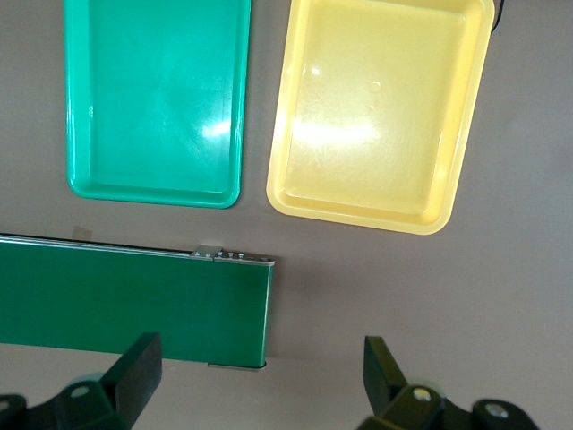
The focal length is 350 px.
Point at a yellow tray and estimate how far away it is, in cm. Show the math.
Pixel: (380, 80)
Endpoints: (279, 92), (470, 119)
Apparent span = √((470 - 279)² + (119 - 92)²) = 193 px
Actual span ≈ 26.3 cm
Depth = focal length · actual span / apparent span = 350 · 26.3 / 193 = 47.7 cm
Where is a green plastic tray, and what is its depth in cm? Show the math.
Pixel: (156, 69)
Endpoints: (67, 104), (243, 104)
Apparent span = 243 - 67 = 176 px
Actual span ≈ 25.1 cm
Depth = focal length · actual span / apparent span = 350 · 25.1 / 176 = 49.9 cm
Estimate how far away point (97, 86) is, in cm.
50.3
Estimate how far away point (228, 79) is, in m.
0.496
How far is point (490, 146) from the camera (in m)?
0.500
